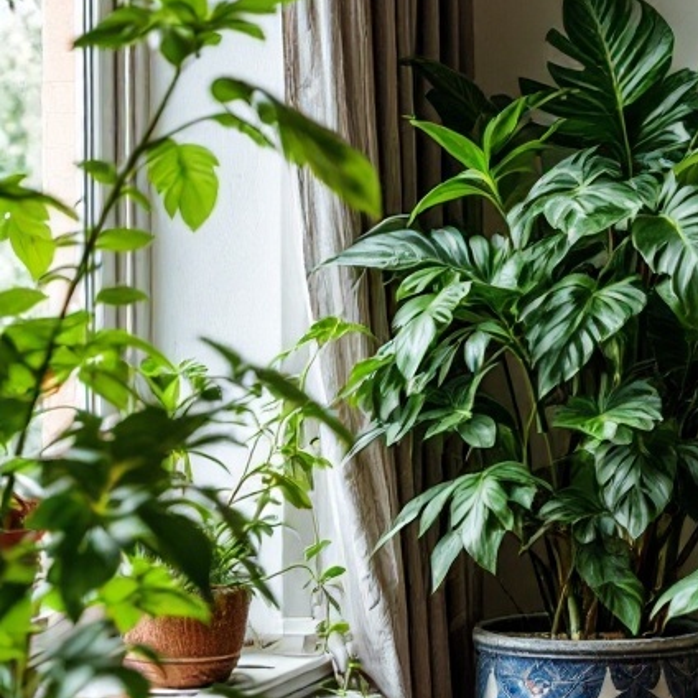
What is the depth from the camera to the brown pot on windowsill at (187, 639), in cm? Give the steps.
Opposite edges: (127, 660), (247, 617)
Real size parallel to the image plane ≈ 19.2 cm
Size in the image = √((247 − 127)² + (660 − 617)²) = 127 px
Focal length ≈ 1880 px
Distance from the camera = focal length × real size / size in the image = 1880 × 19.2 / 127 = 284.2 cm
